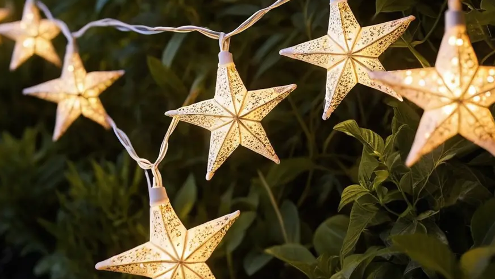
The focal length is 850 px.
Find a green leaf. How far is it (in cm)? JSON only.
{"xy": [428, 253], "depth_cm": 40.5}
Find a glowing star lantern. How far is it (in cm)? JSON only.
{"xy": [174, 258], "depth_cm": 46.4}
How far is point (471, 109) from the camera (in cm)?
38.6
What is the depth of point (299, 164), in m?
0.579
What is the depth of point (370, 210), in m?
0.477
